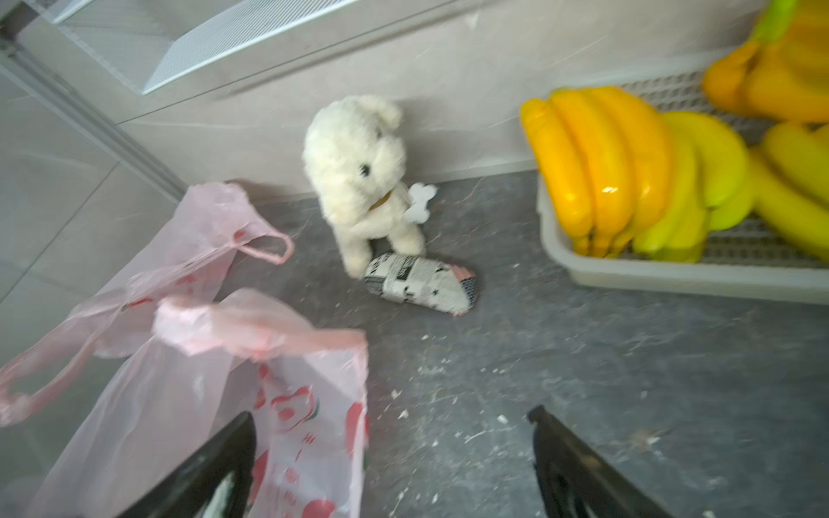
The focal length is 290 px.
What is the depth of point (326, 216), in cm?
33.1
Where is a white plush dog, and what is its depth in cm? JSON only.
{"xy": [355, 153], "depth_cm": 30.0}
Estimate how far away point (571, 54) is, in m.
0.353
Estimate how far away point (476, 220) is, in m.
0.445
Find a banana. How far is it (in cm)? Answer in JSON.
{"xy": [591, 128], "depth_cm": 27.4}
